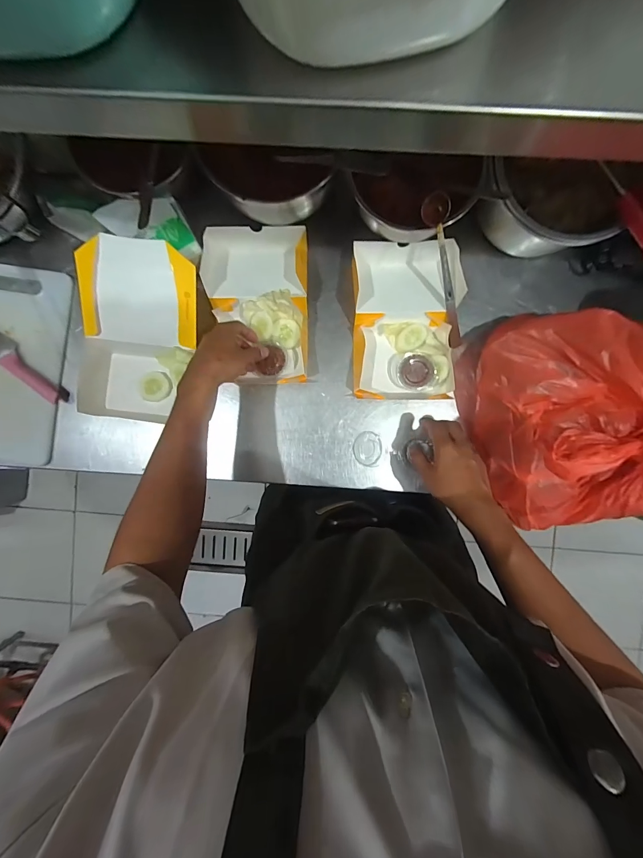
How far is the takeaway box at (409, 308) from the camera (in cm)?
56.1
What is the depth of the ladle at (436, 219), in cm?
52.2
